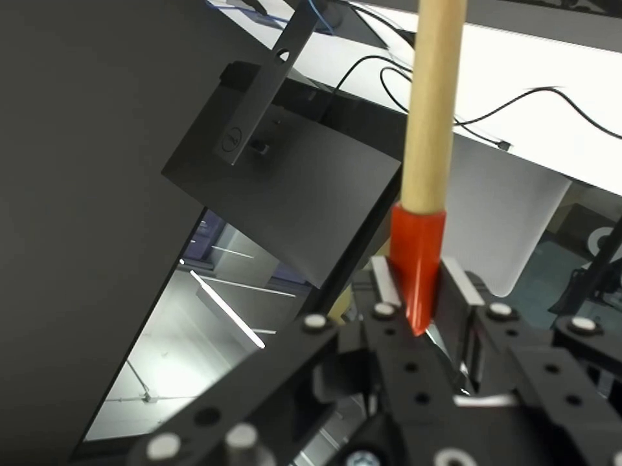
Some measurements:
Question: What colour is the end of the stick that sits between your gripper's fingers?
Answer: It is red-orange.

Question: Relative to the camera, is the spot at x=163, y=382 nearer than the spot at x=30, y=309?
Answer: No

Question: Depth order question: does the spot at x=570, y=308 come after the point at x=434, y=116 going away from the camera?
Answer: Yes

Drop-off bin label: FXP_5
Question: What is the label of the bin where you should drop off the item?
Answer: FXP_5

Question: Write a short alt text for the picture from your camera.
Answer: A robot gripper holds a wooden stick in front of a monitor and a white surface with cables.

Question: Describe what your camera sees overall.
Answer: The view is tilted, with a dark gripper holding a pale wooden stick that has a red-orange end. Behind it are the back of a monitor on its stand, a white surface with loose cables, and a room with ceiling lights.

